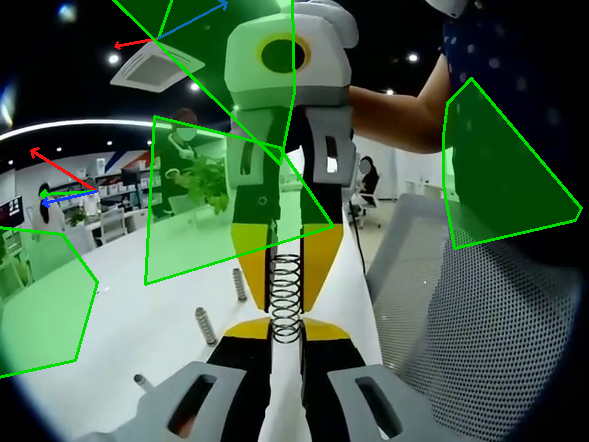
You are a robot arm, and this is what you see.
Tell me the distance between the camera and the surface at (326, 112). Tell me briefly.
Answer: Looks like 0.114m.
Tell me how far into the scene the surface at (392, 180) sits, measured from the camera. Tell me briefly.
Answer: Looks like 4.440m.
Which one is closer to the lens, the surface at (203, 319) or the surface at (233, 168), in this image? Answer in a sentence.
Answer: The surface at (233, 168) is the nearer one.
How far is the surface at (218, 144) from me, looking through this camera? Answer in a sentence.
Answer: I'd estimate 4.904m.
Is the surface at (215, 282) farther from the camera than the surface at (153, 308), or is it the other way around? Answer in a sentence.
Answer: The surface at (215, 282) sits farther back.
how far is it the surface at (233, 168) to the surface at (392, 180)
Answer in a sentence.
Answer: It comes to 5.240m.
